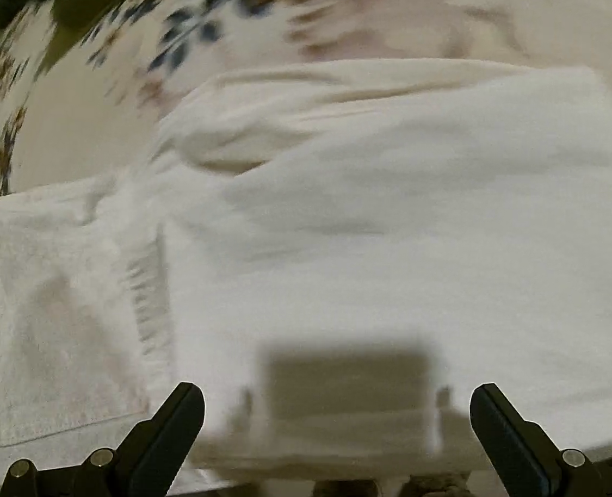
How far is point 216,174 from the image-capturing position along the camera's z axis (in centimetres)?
20.5

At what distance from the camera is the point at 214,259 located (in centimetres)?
20.8

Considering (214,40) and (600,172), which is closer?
(600,172)

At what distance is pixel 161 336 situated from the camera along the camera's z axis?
224 mm

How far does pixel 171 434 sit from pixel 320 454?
136mm

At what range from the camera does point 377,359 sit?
17.5cm

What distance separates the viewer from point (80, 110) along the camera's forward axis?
0.272m

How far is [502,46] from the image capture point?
15.1 cm

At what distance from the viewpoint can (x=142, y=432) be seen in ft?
0.240

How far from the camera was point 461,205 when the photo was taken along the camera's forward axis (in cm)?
16.0

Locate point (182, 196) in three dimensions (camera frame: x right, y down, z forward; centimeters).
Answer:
(-8.4, -3.7, 21.6)

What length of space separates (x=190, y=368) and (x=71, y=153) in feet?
0.828

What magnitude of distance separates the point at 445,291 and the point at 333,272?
62 millimetres

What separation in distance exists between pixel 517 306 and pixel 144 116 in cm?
29.6

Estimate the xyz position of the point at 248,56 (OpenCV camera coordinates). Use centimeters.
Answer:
(-4.3, -13.7, 20.7)

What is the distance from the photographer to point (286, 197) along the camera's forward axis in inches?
7.40

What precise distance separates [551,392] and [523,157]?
0.136m

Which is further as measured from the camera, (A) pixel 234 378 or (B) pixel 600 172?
(A) pixel 234 378

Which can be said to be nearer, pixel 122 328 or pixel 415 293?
pixel 415 293

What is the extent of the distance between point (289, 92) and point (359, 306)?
0.455 feet

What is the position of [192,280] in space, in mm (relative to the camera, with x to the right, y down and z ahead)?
(-77, 20, 215)
